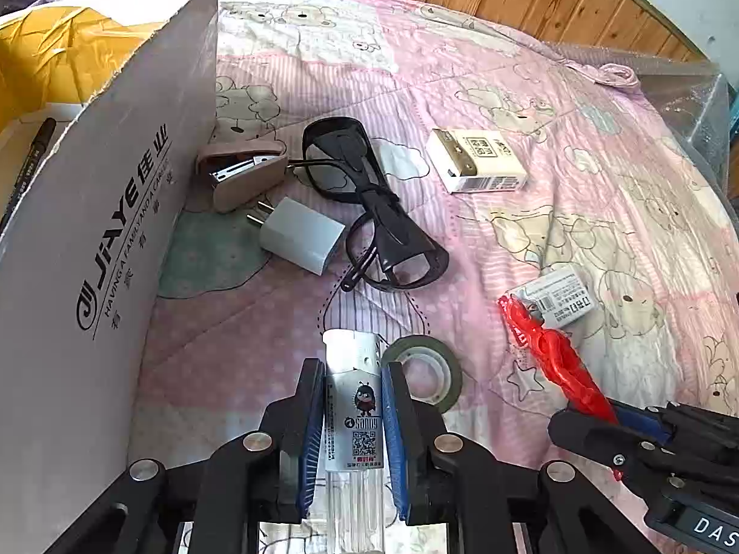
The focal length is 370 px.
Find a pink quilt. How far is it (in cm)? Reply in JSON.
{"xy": [612, 201], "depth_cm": 33.9}
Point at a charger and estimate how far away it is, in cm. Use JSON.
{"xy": [299, 234], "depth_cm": 20.9}
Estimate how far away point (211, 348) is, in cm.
18.4
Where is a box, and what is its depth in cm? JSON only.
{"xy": [471, 160], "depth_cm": 26.8}
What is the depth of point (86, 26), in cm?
17.1
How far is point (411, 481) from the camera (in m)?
0.07
